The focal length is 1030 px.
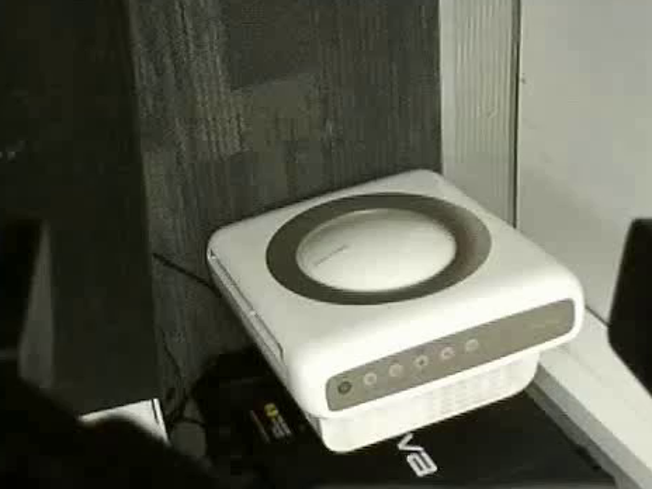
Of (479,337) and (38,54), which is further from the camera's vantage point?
(479,337)

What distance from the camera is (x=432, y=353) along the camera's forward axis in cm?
152.2

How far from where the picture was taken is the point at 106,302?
0.573 m

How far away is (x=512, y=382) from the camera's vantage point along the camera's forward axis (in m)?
1.608

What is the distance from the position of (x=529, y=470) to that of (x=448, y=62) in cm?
75.8

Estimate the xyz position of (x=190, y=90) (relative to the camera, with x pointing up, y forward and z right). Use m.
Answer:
(0.266, 1.760, -0.234)

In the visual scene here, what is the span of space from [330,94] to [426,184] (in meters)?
0.247

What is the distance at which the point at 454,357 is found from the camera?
1542mm

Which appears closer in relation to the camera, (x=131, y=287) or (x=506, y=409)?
(x=131, y=287)

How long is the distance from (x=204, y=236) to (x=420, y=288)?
0.478 m

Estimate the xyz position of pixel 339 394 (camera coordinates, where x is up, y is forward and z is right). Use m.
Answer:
(-0.209, 1.470, 0.015)

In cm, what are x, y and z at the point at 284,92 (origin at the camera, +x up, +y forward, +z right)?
(27.2, 183.8, -7.6)

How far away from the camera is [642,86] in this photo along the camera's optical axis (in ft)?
5.639

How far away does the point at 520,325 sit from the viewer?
1.569 m

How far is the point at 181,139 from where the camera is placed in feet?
5.865

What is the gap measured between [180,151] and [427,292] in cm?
52.3

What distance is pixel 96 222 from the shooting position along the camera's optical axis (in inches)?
21.64

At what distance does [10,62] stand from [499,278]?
3.846ft

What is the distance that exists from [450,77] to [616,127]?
0.326m

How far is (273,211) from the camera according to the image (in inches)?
75.65
